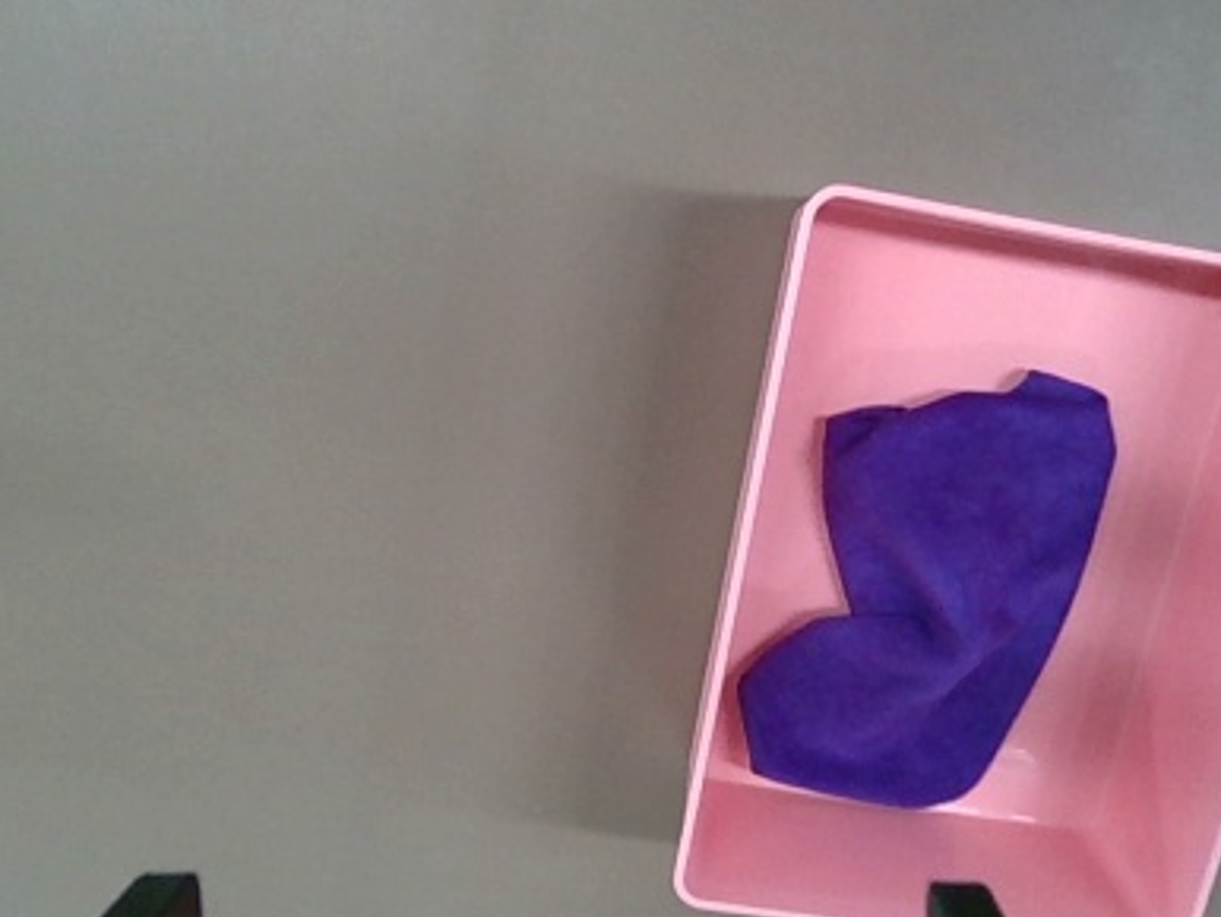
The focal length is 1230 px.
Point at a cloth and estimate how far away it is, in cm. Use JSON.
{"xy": [956, 498], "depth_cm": 57.1}
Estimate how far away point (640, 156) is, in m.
0.553
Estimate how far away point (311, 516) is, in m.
0.597
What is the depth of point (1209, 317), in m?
0.573
